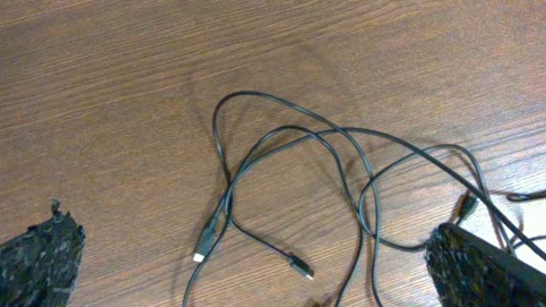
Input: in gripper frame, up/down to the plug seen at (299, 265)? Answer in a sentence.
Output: It's 19 centimeters down.
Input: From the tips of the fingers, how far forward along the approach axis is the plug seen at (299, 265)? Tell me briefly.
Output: About 16 centimeters.
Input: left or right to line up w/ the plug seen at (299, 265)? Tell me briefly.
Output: Should be right.
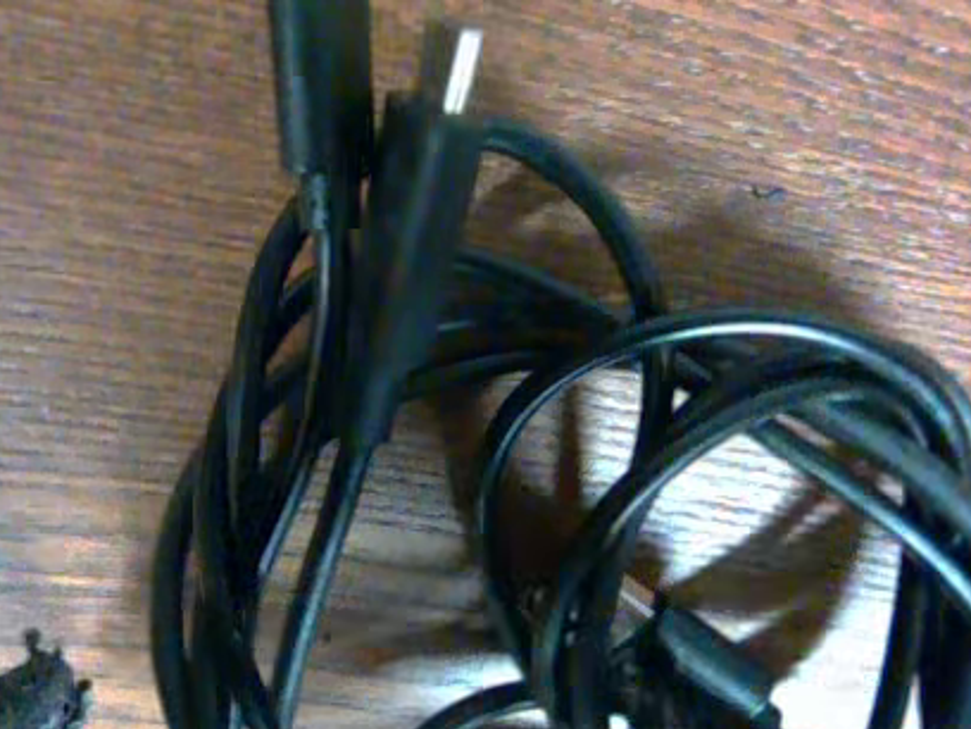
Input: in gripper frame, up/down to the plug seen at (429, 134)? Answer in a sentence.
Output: It's 7 centimeters up.
